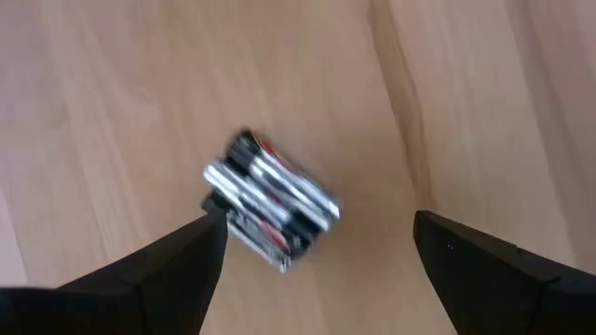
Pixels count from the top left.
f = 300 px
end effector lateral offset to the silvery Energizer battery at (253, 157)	1.1 inches to the left
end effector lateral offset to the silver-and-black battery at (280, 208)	0.7 inches to the left
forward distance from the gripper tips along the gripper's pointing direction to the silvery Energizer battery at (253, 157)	0.5 inches
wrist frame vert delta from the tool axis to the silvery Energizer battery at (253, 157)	0.8 inches up
